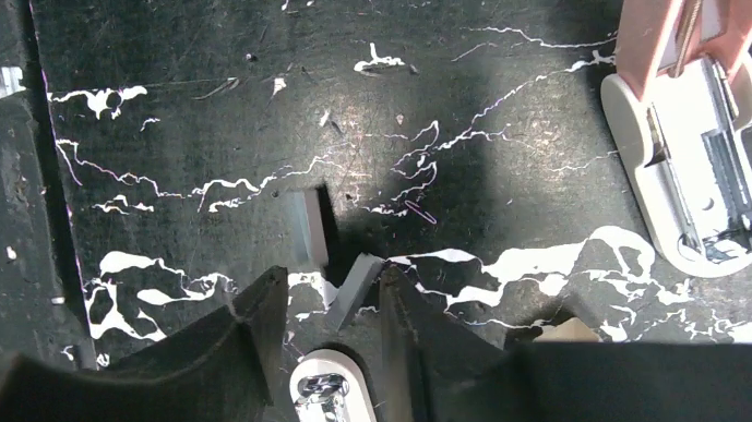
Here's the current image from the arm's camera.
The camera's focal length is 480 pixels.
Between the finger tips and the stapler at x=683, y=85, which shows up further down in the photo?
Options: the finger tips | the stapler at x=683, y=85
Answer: the finger tips
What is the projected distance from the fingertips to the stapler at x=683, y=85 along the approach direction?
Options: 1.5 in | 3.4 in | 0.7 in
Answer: 0.7 in
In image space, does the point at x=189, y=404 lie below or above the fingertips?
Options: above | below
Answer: below
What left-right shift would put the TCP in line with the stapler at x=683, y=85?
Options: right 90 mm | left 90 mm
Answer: right 90 mm
